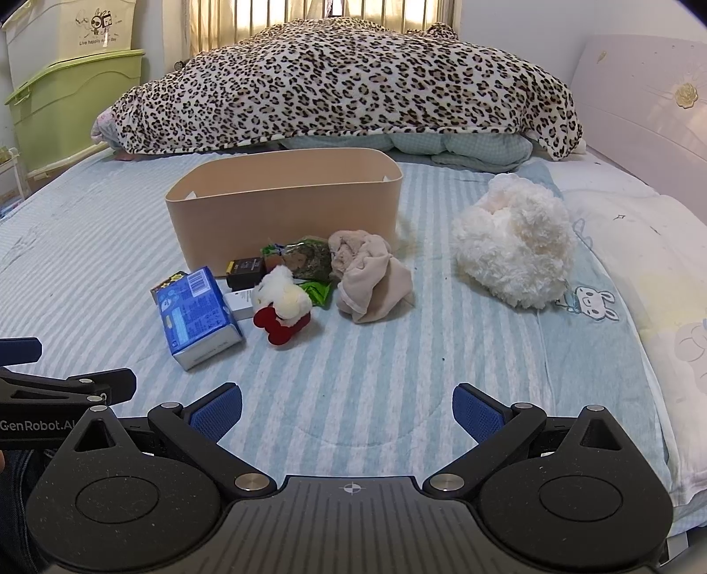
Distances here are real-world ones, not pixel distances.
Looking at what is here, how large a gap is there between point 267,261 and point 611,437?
0.369 meters

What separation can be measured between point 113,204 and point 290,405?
66.8 cm

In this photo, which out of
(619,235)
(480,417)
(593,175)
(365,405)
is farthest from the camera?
(593,175)

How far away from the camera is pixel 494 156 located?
73.9 cm

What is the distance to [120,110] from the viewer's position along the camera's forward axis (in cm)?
77.0

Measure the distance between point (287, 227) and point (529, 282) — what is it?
0.932ft

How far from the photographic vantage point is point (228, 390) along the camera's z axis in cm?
11.6

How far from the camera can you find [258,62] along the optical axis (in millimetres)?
686

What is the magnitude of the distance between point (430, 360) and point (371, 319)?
0.246 ft

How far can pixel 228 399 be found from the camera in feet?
0.375

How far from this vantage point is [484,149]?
727 mm

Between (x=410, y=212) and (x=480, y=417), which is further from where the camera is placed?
(x=410, y=212)

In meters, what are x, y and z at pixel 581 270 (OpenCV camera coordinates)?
(0.355, -0.061, 0.420)

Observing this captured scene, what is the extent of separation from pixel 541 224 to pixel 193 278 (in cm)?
37.6

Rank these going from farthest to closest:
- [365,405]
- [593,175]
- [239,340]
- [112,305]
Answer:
[593,175]
[112,305]
[239,340]
[365,405]

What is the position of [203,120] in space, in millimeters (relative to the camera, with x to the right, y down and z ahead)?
(-426, -544, 768)

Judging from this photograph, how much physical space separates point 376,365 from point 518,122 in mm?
741

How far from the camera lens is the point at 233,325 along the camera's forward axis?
293mm

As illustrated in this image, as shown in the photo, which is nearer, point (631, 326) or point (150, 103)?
point (631, 326)

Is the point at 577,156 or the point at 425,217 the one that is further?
the point at 577,156

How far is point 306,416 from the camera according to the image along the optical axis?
0.266 meters

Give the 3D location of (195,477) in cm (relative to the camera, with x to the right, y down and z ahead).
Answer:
(-3.1, 3.3, 5.5)

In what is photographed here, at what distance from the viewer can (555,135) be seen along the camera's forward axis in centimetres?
65.8
